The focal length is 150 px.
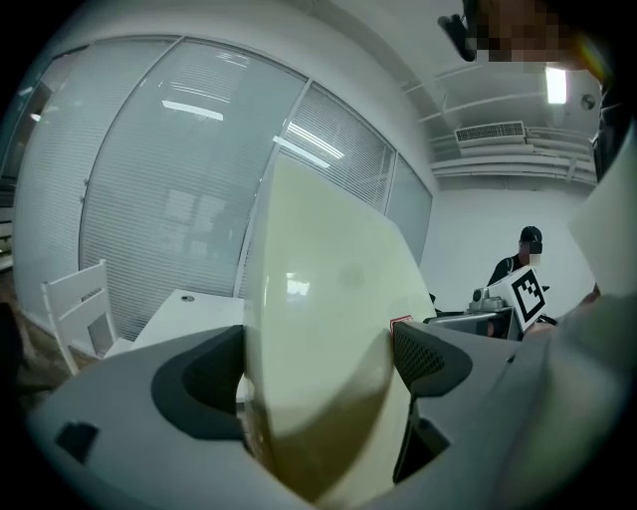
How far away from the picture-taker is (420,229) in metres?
1.72

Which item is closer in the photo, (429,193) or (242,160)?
(242,160)

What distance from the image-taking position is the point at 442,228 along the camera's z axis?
1.70m

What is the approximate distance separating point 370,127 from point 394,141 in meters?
0.34

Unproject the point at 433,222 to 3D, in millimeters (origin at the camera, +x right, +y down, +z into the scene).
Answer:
(1630, -457, 1803)

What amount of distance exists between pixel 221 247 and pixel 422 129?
2734mm

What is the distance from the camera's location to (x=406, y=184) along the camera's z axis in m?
1.44

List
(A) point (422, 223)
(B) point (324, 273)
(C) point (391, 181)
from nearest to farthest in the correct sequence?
(B) point (324, 273)
(C) point (391, 181)
(A) point (422, 223)

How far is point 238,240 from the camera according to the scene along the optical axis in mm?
765

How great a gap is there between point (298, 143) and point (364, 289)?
3.413ft

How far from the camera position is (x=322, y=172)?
0.95 m

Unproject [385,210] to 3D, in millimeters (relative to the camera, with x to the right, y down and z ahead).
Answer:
(628, -415, 1309)

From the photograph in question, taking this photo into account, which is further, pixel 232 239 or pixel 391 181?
pixel 391 181

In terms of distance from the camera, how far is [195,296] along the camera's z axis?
0.60 meters

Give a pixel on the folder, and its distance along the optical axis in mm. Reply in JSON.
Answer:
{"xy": [319, 318], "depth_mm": 79}

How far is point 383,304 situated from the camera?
0.362ft

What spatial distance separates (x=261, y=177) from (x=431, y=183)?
2.24 m

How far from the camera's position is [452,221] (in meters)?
1.61
